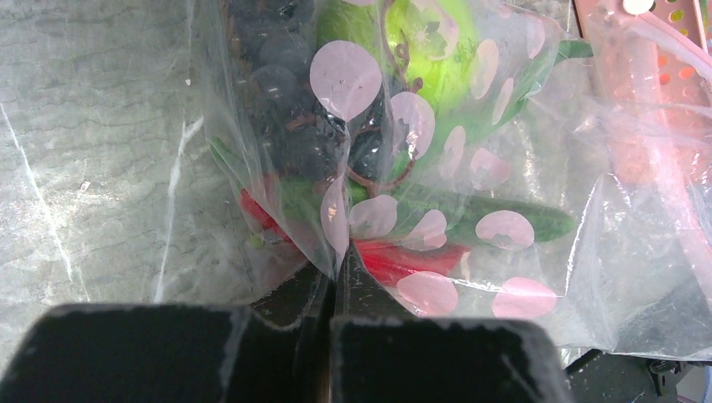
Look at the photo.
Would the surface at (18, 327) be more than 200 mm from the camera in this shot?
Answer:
No.
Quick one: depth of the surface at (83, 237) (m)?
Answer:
Roughly 0.144 m.
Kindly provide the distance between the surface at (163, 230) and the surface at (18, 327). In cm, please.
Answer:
Roughly 5.9 cm.
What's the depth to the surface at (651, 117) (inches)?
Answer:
Roughly 11.5 in.
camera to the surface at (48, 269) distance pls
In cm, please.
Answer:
Roughly 13.8 cm.
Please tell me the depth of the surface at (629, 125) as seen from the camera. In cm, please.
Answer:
Roughly 28.7 cm.
